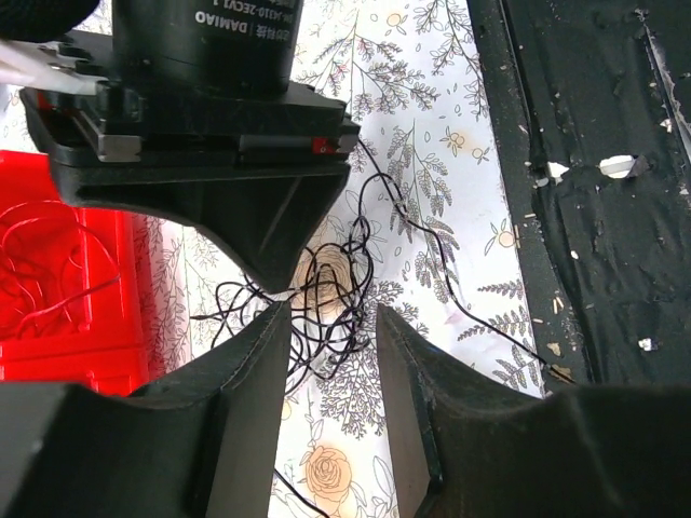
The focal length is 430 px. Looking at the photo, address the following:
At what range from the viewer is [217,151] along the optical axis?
12.5 cm

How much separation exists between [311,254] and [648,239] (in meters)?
0.18

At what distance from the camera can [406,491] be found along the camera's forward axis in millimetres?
82

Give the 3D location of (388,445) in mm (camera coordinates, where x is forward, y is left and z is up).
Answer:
(105, -13, -45)

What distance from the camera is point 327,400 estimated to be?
235 millimetres

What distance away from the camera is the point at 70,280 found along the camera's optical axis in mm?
302

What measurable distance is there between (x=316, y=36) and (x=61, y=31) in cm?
20.6

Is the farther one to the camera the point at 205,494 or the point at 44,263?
the point at 44,263

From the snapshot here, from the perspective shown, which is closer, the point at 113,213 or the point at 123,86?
the point at 123,86

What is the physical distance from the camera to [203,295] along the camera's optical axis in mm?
271

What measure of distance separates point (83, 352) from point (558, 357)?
9.81 inches

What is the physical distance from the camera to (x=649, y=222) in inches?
8.21

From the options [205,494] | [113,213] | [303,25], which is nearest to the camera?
[205,494]

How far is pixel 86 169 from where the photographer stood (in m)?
0.10

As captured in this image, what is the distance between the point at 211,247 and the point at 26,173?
0.11 meters

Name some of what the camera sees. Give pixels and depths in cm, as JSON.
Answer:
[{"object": "knot", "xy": [329, 283], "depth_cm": 24.7}]

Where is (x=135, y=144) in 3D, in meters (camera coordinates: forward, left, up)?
(0.104, 0.050, 0.029)

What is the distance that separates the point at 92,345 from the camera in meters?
0.23
